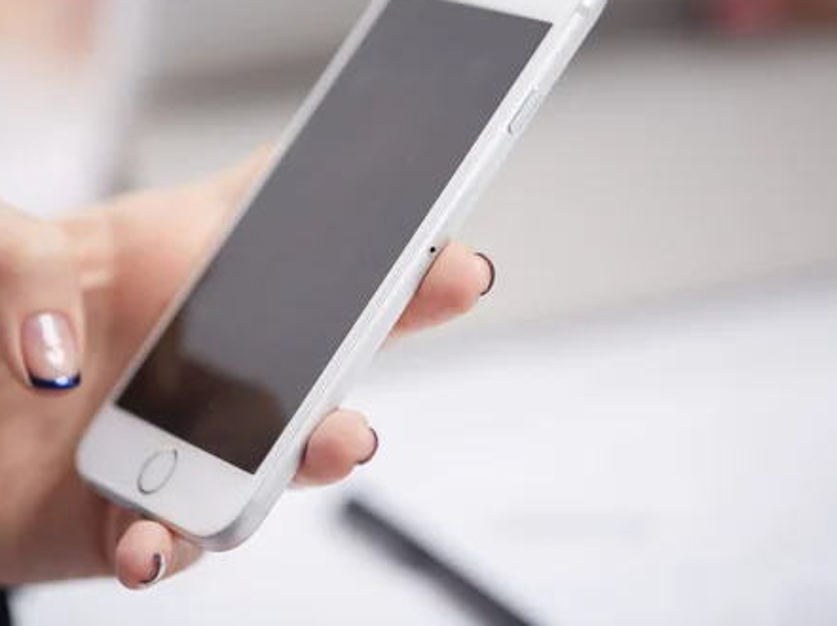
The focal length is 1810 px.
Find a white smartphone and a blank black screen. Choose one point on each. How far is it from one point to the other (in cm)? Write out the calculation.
White smartphone: pixel (340, 230), depth ≈ 35.4 cm
Blank black screen: pixel (329, 224), depth ≈ 35.8 cm
Gap in the image plane ≈ 0.3 cm
Depth gap = 35.8 − 35.4 = 0.4 cm
Total distance = √(gap in the image plane² + depth gap²) = √(0.3² + 0.4²) = 0.5 cm
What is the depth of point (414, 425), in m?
0.424
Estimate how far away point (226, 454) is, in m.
0.337
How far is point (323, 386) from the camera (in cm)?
33.2
